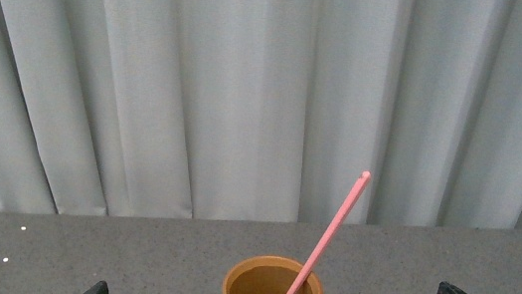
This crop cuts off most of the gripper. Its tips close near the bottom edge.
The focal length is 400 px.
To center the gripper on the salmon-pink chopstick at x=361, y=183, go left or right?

Right

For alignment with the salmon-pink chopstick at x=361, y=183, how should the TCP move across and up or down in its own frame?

Right by 90 millimetres, down by 68 millimetres

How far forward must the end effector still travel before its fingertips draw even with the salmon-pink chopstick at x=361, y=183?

191 millimetres

